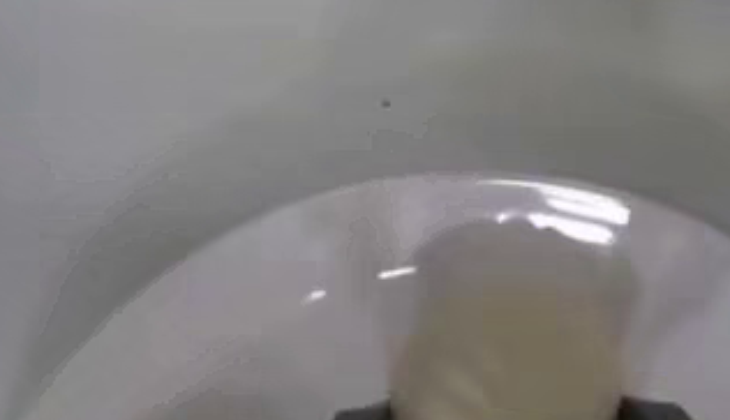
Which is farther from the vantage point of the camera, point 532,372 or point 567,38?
point 567,38

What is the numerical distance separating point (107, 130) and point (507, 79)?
0.446 ft

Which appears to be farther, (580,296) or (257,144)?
(257,144)

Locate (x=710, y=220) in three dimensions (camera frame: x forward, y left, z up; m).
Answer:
(0.246, -0.117, -0.003)

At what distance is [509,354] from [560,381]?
0.057 feet

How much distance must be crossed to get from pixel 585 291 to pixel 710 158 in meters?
0.069

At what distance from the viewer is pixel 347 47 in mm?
271

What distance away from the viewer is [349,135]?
0.266 meters

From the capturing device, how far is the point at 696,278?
230 millimetres

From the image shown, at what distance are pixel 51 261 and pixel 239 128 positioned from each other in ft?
0.247

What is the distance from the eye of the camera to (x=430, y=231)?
0.240 m

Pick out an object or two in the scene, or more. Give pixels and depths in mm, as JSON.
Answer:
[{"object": "steamed baozi", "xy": [514, 361], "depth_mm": 227}]

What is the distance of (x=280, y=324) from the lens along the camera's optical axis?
24.2 cm

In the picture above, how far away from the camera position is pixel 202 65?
0.905ft

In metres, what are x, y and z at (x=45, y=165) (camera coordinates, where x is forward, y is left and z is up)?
(0.277, 0.105, 0.014)

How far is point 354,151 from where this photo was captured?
0.265m

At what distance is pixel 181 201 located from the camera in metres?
0.269
